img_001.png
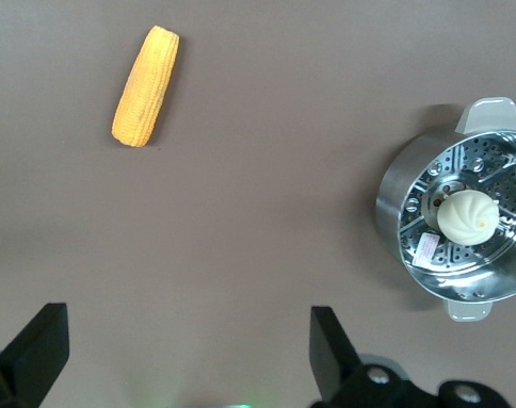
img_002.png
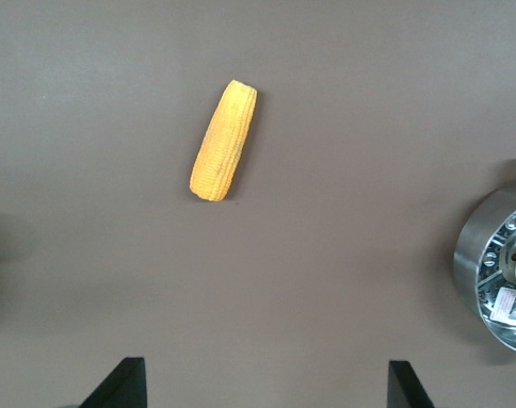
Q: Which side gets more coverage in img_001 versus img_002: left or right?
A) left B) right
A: B) right
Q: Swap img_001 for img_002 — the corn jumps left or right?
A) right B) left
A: A) right
